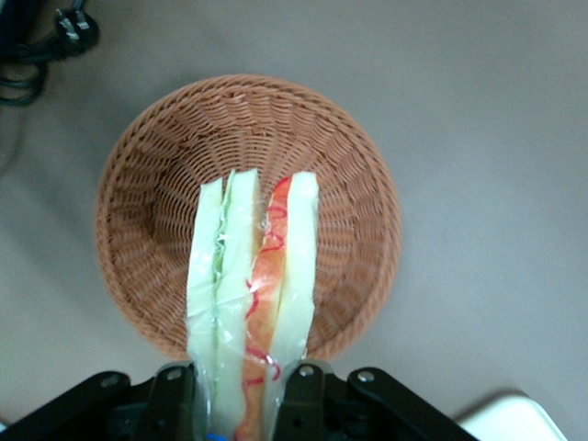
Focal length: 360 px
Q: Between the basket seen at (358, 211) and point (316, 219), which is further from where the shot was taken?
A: the basket seen at (358, 211)
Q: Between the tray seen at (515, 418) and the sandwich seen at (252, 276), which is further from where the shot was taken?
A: the tray
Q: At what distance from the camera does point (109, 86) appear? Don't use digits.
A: thirty-eight centimetres
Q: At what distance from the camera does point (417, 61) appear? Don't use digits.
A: thirty-five centimetres
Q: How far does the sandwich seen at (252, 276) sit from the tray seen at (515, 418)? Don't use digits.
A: forty-one centimetres
